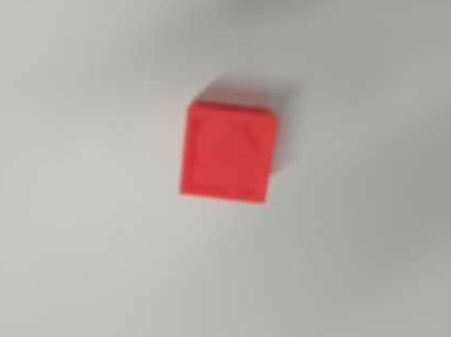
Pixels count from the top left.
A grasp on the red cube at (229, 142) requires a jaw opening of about 0.053m.
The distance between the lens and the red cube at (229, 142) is 0.328m.
